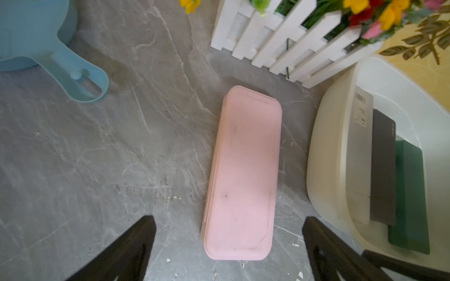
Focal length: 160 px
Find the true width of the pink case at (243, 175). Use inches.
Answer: Just about 3.7 inches.
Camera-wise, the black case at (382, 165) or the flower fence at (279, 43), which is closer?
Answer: It's the flower fence.
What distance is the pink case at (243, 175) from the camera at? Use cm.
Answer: 20.1 centimeters from the camera.
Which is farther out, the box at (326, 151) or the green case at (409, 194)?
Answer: That would be the green case.
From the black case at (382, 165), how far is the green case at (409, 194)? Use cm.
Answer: It's about 8.0 centimeters.
